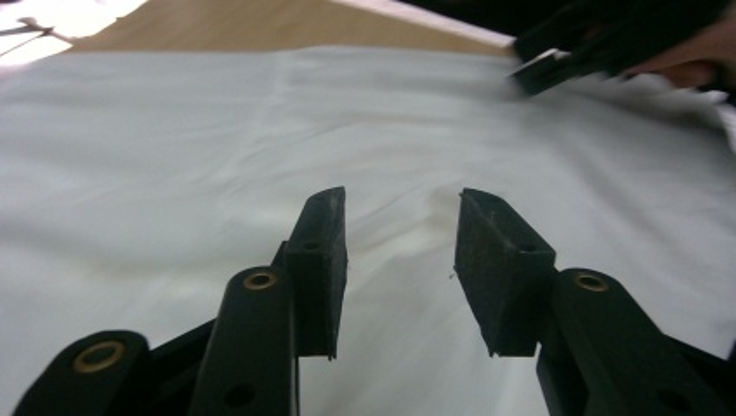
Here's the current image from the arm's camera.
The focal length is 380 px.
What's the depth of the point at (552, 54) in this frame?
Approximately 28.0 cm

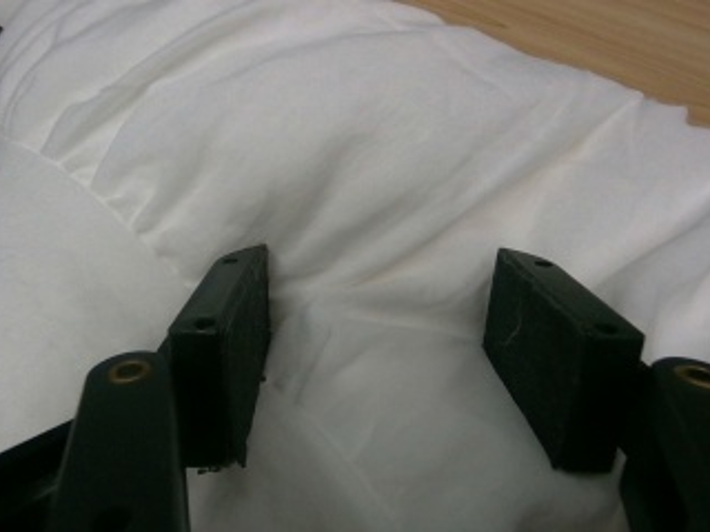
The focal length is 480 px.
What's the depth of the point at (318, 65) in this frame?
Approximately 15.7 cm

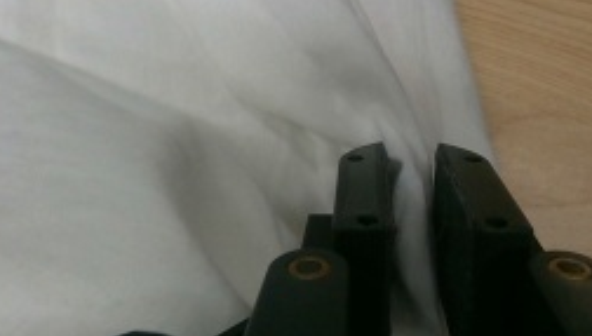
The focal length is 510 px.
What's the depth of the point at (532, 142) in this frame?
Approximately 12.0 cm

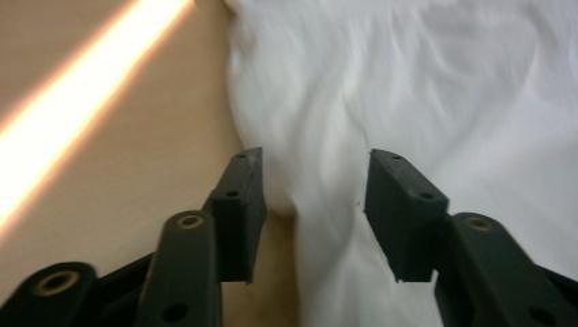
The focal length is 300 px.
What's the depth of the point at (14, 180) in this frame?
Approximately 14.7 cm

